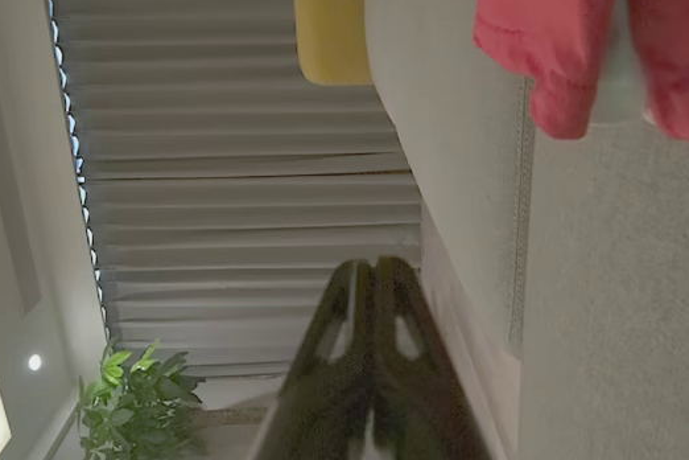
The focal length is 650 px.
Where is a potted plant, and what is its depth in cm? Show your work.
Pixel: (139, 403)
Edge pixels: (78, 430), (195, 420)
Apparent span = √((195 - 78)² + (430 - 420)²) = 117 px
True span ≈ 59.4 cm
Distance = focal length · true span / apparent span = 650 · 59.4 / 117 = 330.0 cm
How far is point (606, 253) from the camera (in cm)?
26.6
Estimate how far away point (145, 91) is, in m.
3.605
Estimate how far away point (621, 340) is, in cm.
25.2
